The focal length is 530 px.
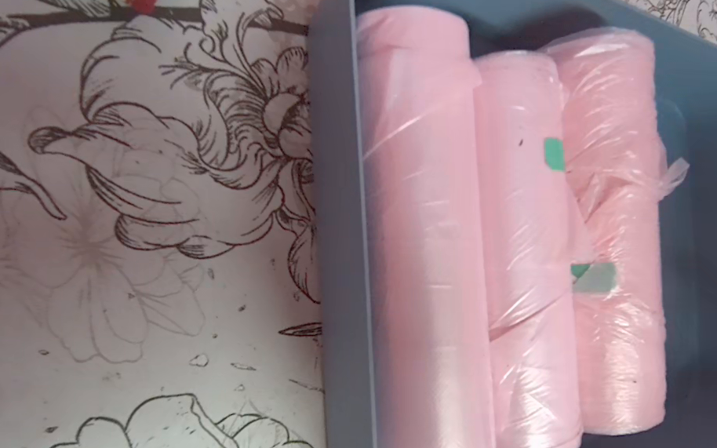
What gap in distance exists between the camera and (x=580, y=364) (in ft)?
0.59

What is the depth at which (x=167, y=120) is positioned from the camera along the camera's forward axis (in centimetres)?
16.1

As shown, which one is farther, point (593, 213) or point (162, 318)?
point (593, 213)

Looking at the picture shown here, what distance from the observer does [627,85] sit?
19.2 centimetres

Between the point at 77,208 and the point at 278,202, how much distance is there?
5.5 centimetres

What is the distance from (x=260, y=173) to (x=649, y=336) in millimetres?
150

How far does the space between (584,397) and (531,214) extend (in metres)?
0.07

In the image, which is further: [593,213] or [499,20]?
[499,20]

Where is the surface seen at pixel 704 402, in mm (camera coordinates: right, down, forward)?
(200, 96, 278)

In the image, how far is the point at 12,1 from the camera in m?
0.15

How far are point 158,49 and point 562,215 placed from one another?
0.13 meters

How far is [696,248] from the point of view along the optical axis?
30.4 centimetres

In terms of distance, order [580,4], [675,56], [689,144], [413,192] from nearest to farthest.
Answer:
1. [413,192]
2. [580,4]
3. [675,56]
4. [689,144]

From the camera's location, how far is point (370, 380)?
5.34 inches

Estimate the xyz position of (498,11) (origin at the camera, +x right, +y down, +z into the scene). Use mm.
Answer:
(54, -74, 207)

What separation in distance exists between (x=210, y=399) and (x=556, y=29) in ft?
0.61

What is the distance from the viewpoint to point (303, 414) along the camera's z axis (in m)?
0.17

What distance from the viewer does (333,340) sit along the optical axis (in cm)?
16.5

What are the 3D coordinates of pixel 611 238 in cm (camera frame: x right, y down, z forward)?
(9.2, 0.5, 18.4)

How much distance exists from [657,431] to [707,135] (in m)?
0.17

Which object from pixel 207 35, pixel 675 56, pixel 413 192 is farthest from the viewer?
pixel 675 56

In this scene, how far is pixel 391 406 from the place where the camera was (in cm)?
14.1
